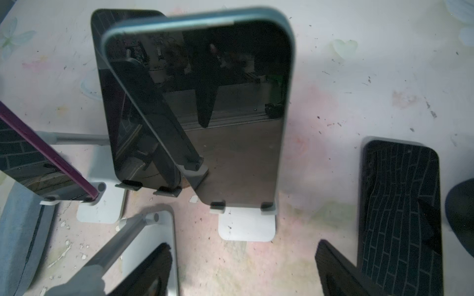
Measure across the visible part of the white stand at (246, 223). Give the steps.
Actual span ≈ 6.7 cm
Edges: (218, 223), (276, 225)
Apparent span = √((276 − 218)² + (225 − 223)²) = 58 px
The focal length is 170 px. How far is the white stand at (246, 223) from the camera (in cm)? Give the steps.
Depth = focal length × actual span ÷ apparent span = 170 × 6.7 ÷ 58 = 19.6 cm
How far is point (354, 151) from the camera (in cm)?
20.5
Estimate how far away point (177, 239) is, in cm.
20.7
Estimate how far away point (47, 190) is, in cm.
16.9
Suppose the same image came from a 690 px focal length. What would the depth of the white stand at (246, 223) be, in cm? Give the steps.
Depth = focal length × actual span ÷ apparent span = 690 × 6.7 ÷ 58 = 79.7 cm
